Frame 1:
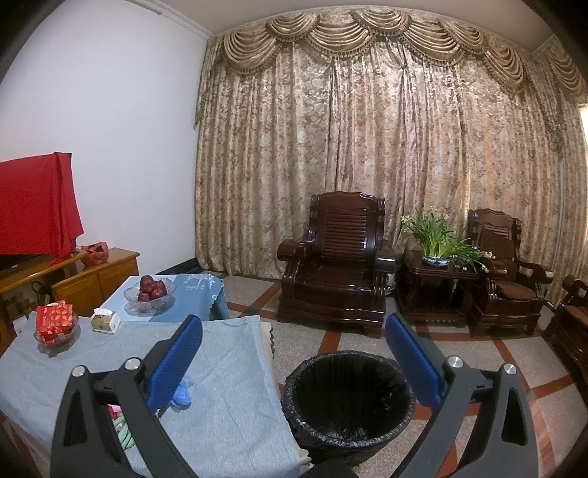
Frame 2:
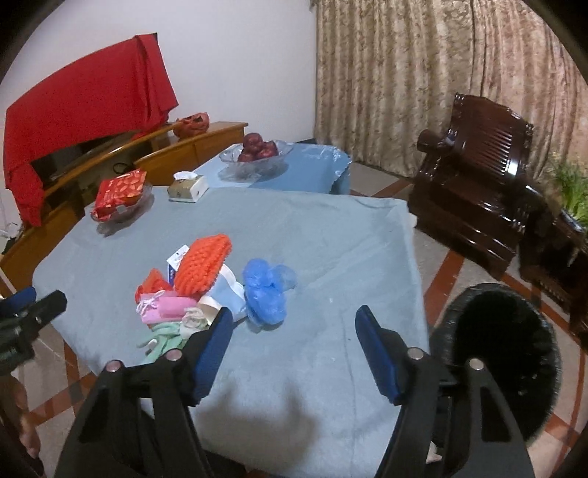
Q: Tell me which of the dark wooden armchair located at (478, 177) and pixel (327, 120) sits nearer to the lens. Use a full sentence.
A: Out of the dark wooden armchair located at (478, 177) and pixel (327, 120), closest to the camera is the dark wooden armchair located at (478, 177).
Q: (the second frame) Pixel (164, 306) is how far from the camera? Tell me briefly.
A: Pixel (164, 306) has a depth from the camera of 0.9 ft.
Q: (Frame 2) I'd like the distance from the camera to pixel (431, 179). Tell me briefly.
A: Along the camera's viewing axis, pixel (431, 179) is 3.6 ft out.
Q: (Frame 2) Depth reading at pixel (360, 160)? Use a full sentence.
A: The estimated depth of pixel (360, 160) from the camera is 7.5 ft.
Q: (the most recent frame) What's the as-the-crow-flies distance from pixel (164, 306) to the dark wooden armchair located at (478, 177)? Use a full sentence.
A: The real-world distance between pixel (164, 306) and the dark wooden armchair located at (478, 177) is approximately 6.3 ft.
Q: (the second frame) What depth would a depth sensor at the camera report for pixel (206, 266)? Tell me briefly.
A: From the lens, pixel (206, 266) is about 1.0 ft away.
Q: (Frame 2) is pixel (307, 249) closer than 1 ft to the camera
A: No.
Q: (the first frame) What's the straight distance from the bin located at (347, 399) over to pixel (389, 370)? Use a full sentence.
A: From the bin located at (347, 399) to pixel (389, 370) it is 0.6 ft.
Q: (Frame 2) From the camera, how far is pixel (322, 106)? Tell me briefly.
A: The camera sees pixel (322, 106) at a depth of 7.3 ft.
